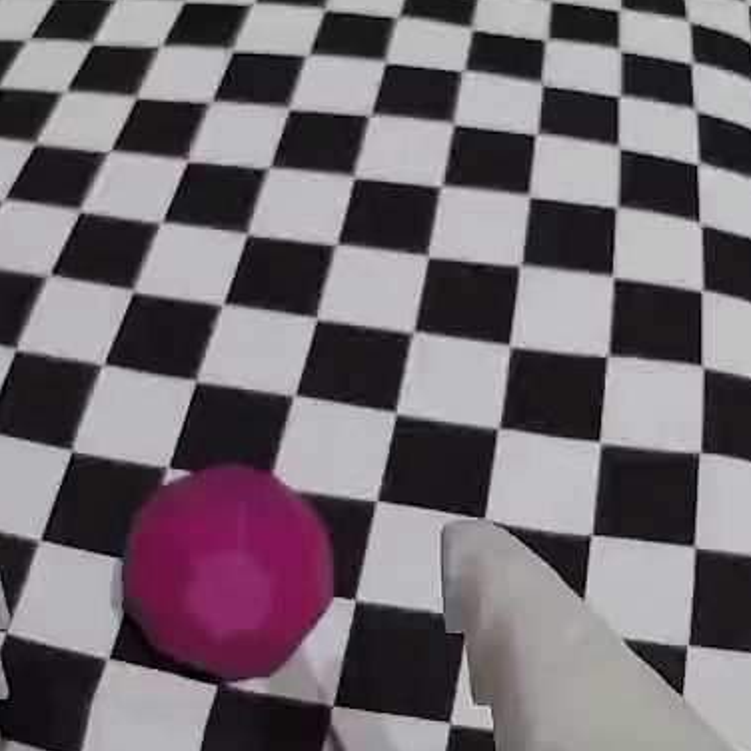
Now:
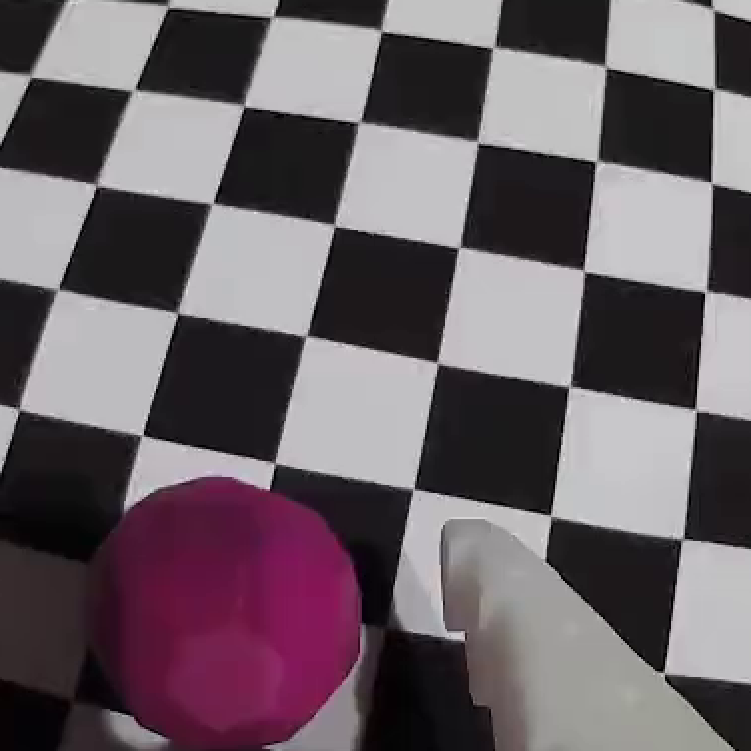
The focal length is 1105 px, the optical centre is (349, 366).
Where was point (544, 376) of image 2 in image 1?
[478, 421]
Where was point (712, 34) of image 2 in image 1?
[617, 167]
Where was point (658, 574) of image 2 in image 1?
[574, 561]
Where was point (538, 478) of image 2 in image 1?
[474, 492]
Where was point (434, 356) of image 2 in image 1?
[393, 409]
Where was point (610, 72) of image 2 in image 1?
[533, 201]
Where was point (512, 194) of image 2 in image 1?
[454, 293]
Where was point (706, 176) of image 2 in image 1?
[608, 272]
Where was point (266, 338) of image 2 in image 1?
[264, 398]
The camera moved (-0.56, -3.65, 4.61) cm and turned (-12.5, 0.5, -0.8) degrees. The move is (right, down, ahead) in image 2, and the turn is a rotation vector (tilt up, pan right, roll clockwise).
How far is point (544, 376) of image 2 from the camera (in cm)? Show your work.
Match in image 1: (478, 421)
Lens distortion: small
Corrected for the turn = (478, 421) rotated by (12.5, -0.5, 0.8) degrees = (471, 180)
Disparity in y = 180 - 376 = -196 px
Pixels from centre = 180 - 366 = -186 px
Depth = (focal length * move down - pixels from centre * move ahead) / disparity = (1105 * (-3.65) - (-186) * 4.61) / (-196) = (-4033.25 - (-857.46)) / (-196) = -3175.79 / (-196) = 16.2 cm
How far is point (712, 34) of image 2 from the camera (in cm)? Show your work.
Match in image 1: (617, 167)
Lens distortion: too large to triangulate
Estimated depth: about 18.5 cm
